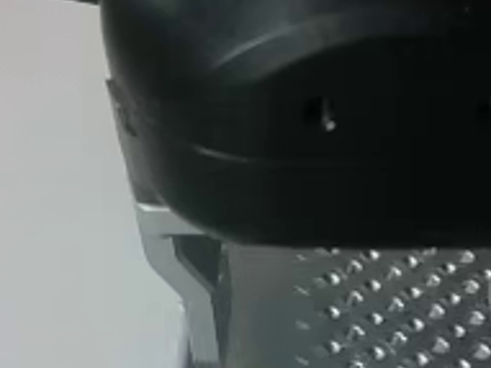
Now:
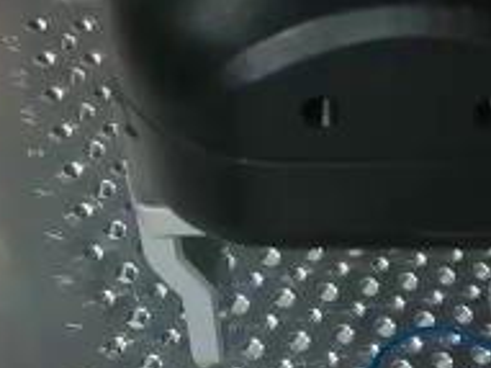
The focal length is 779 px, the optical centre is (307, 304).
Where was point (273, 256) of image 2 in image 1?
[488, 352]
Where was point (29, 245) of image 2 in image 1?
[288, 294]
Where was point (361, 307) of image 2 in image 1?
out of view
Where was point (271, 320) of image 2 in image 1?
out of view
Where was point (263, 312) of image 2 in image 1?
out of view
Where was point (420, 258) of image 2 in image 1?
out of view
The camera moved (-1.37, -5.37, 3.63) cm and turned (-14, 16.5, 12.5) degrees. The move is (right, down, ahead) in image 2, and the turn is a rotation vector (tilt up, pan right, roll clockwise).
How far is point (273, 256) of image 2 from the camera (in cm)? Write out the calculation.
Same point in image 1: (488, 352)
Lens distortion: small
With the camera's turn undone = (488, 352) rotated by (14, -16.5, -12.5) degrees = (247, 145)
Disparity in y = 145 − 256 = -111 px
Pixels from centre = 145 − 304 = -159 px
Depth = (focal length × move down − pixels from centre × move ahead) ÷ disparity = (779 × (-5.37) − (-159) × 3.63) ÷ (-111) = (-4183.23 − (-577.17)) ÷ (-111) = -3606.06 ÷ (-111) = 32.5 cm
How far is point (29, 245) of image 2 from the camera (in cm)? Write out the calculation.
Same point in image 1: (288, 294)
Lens distortion: small
With the camera's turn undone = (288, 294) rotated by (14, -16.5, -12.5) degrees = (27, 125)
Disparity in y = 125 − 245 = -120 px
Pixels from centre = 125 − 304 = -179 px
Depth = (focal length × move down − pixels from centre × move ahead) ÷ disparity = (779 × (-5.37) − (-179) × 3.63) ÷ (-120) = (-4183.23 − (-649.77)) ÷ (-120) = -3533.46 ÷ (-120) = 29.4 cm
